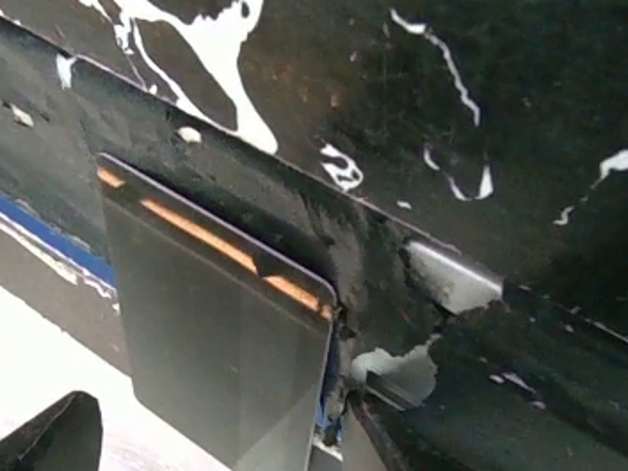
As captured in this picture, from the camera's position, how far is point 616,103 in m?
0.070

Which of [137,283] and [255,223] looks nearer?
[255,223]

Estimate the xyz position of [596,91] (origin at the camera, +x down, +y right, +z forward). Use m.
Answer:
(-0.012, 0.024, 0.070)

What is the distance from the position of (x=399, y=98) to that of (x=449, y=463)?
4.9 cm

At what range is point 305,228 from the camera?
11.6cm

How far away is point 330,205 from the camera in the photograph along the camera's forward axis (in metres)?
0.108

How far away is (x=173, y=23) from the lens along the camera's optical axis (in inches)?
3.89

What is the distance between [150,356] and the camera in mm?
182

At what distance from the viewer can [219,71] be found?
0.327 feet

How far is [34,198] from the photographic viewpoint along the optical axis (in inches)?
6.97

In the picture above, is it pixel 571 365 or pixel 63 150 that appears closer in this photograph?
pixel 571 365

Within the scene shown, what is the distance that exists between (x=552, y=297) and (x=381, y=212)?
23mm

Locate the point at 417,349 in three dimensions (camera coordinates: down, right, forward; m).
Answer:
(0.018, 0.016, 0.120)

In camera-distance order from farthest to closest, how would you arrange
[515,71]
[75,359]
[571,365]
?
[75,359]
[571,365]
[515,71]

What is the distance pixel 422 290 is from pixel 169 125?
4.6 centimetres

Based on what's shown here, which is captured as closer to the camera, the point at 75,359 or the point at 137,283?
the point at 137,283

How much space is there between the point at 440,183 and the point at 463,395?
0.147 feet

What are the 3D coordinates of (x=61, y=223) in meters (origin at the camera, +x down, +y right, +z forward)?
(-0.003, -0.059, 0.177)

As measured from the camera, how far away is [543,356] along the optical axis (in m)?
0.104

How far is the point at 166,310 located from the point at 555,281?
0.093 metres

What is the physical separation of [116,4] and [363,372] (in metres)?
0.072

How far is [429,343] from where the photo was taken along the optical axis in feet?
0.382

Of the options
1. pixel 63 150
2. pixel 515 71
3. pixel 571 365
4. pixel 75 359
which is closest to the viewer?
pixel 515 71
